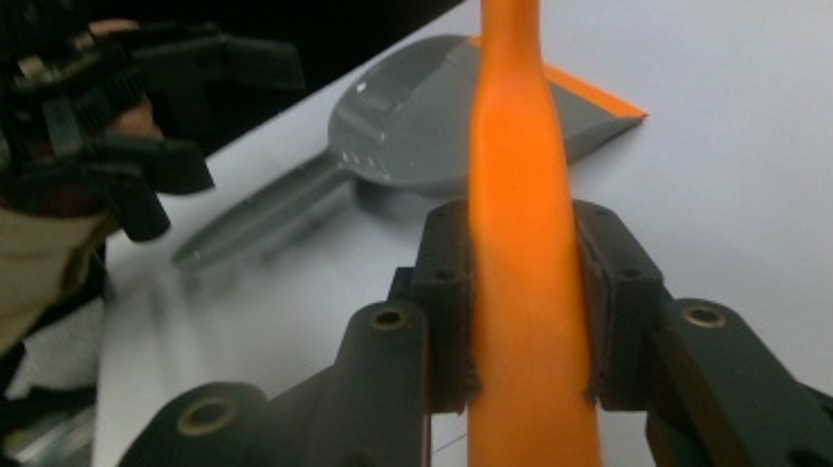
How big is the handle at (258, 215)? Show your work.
Real size ≈ 9.8 cm
Opposite edges: (179, 267), (337, 164)
Size in the image = √((337 - 179)² + (267 - 164)²) = 189 px
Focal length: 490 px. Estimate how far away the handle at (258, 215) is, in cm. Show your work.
Distance = focal length × real size / size in the image = 490 × 9.8 / 189 = 25.4 cm
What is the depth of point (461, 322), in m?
0.076
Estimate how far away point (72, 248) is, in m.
0.267
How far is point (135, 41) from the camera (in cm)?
24.3
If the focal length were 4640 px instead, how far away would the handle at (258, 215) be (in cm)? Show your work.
Distance = focal length × real size / size in the image = 4640 × 9.8 / 189 = 240.6 cm
